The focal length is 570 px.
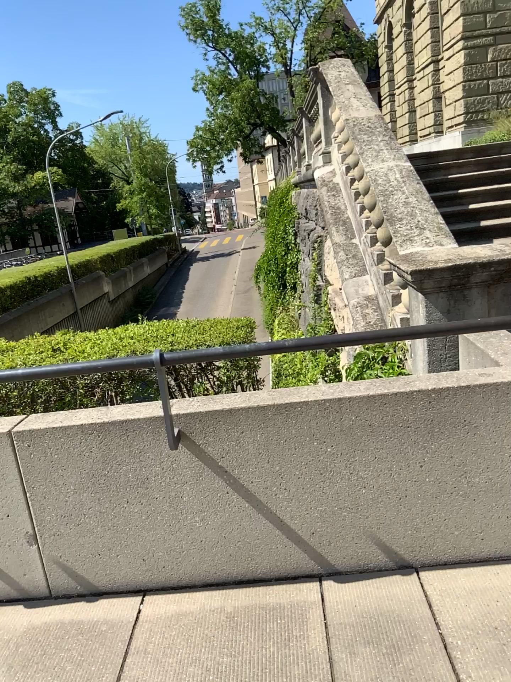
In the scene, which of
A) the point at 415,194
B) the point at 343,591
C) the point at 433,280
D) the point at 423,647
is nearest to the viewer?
the point at 423,647

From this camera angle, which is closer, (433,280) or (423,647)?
(423,647)

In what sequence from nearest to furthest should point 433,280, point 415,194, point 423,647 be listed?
point 423,647 → point 433,280 → point 415,194

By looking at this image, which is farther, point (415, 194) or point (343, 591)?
point (415, 194)

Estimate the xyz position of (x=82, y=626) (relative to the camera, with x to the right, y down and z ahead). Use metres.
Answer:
(-0.68, 1.15, 2.23)

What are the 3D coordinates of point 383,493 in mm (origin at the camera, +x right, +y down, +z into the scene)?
(521, 643, 2289)

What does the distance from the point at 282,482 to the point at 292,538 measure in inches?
10.3

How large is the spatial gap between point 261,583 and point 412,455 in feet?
2.69

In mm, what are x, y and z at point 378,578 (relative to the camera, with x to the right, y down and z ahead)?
(499, 986, 2285)

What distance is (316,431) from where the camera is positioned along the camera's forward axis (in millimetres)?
2227

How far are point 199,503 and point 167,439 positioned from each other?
0.31 metres

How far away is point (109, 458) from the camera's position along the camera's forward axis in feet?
7.40

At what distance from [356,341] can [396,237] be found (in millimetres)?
1768

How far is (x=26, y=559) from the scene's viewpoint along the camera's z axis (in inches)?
93.7

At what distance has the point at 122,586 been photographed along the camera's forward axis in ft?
7.89

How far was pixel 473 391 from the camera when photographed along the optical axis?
219cm

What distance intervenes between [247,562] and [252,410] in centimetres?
68

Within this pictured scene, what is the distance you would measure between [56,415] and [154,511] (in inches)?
21.9

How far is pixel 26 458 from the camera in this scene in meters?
2.28

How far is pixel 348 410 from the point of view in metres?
2.20

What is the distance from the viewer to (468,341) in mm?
2553

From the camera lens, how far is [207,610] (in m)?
2.22
